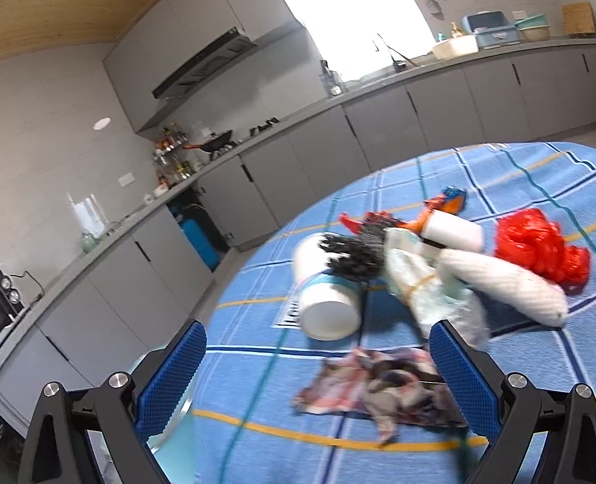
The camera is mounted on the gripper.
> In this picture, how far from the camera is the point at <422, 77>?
Maybe 1406 mm.
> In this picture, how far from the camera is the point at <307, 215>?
Maybe 509 mm.
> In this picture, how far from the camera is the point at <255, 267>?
Maybe 433 mm.
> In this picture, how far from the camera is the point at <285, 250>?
Maybe 431 mm.
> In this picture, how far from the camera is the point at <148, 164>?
Maybe 2346 mm.
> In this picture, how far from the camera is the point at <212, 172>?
Maybe 2047 mm.
